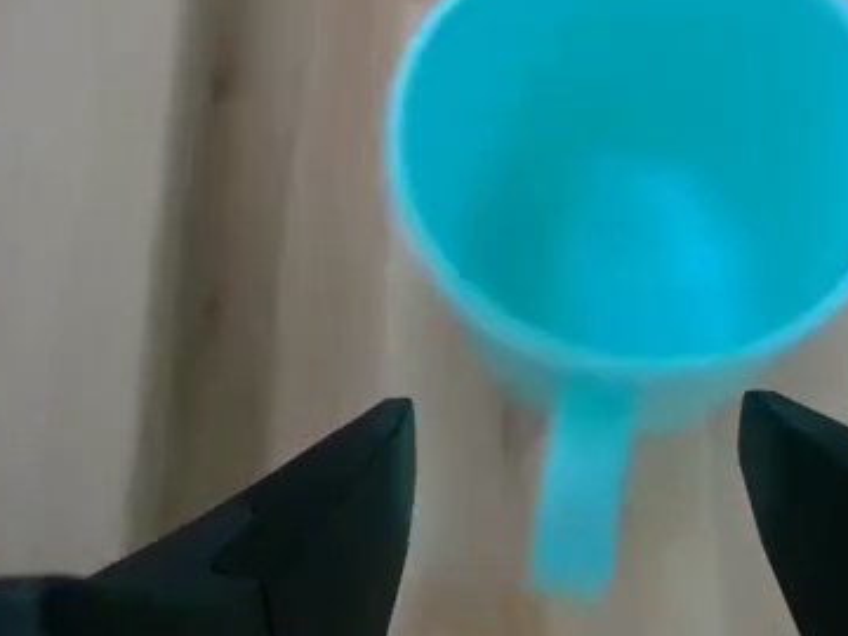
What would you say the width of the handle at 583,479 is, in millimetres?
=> 13 mm
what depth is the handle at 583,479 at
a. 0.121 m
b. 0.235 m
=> a
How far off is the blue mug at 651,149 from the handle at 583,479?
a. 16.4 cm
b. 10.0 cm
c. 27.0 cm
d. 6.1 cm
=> b
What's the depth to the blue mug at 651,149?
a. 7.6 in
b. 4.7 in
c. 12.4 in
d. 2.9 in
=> a
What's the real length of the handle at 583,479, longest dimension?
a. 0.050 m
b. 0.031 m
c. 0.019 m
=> b
